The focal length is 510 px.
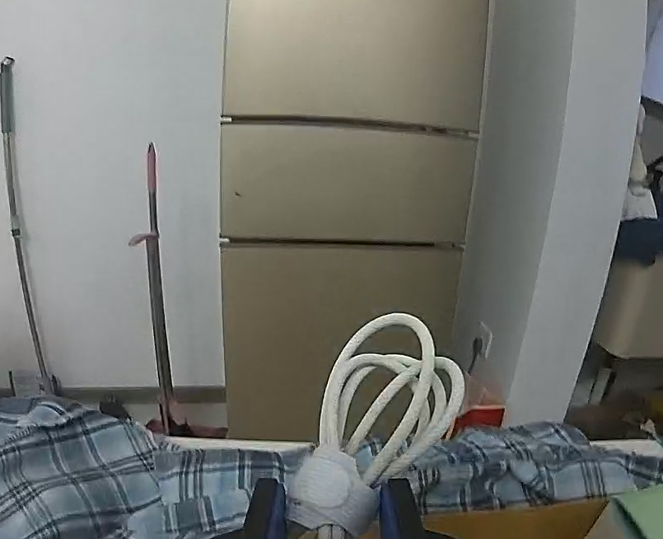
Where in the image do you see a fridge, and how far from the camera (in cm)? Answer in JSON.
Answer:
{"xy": [350, 135], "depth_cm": 98.2}

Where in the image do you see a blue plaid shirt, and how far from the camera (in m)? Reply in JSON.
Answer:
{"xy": [20, 532], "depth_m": 0.228}

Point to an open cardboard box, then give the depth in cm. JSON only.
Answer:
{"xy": [513, 532], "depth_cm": 26.9}

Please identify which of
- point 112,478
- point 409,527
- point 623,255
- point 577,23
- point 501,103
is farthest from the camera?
point 501,103

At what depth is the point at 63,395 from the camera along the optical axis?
62.21 inches

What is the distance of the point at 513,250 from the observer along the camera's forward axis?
4.444 ft

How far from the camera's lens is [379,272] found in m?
1.08

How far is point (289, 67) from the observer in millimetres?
924

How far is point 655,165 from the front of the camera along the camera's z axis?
5.107ft

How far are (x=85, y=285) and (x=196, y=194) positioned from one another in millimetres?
463

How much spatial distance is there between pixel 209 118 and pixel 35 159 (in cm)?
55.2

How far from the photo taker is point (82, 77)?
50.99 inches

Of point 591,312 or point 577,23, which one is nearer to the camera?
point 577,23

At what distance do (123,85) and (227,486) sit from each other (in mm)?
1335

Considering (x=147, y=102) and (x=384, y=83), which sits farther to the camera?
(x=147, y=102)

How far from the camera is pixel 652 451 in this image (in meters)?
0.40

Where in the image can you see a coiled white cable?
(390, 374)

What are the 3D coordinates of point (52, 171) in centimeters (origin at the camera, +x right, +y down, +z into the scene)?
(-83.8, -33.0, 136.1)

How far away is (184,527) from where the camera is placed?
0.28 m

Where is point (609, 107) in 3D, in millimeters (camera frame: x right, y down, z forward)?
(691, -441, 1107)

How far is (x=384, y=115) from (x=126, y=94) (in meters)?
0.81
